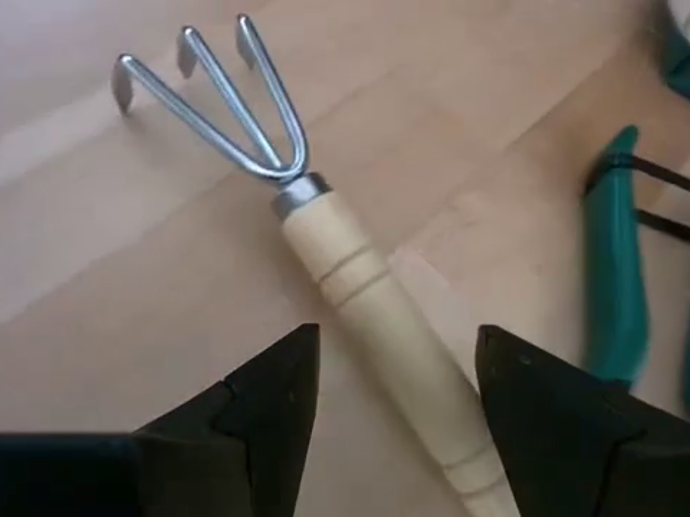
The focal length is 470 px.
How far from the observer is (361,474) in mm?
106

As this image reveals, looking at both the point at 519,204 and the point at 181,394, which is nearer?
the point at 181,394

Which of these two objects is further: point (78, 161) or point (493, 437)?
point (78, 161)

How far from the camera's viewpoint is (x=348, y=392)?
113 millimetres

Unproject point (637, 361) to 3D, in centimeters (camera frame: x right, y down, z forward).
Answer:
(7.5, 2.6, 11.6)

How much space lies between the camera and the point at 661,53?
185mm

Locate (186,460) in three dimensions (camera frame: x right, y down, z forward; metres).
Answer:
(-0.014, 0.018, 0.041)

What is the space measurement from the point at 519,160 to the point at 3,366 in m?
0.151

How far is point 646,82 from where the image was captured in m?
0.177

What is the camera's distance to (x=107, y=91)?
0.442 ft

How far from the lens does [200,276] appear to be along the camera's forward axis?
0.387 ft

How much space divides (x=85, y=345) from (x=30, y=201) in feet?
0.135

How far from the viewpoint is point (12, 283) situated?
4.32 inches

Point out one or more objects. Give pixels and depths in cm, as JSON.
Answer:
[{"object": "three-pronged hand rake", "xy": [322, 231], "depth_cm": 11.0}]

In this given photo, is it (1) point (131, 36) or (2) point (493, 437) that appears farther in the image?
(1) point (131, 36)

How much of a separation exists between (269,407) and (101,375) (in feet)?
0.195

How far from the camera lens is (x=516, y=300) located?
13.0 cm

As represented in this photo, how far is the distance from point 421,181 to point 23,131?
0.364 feet
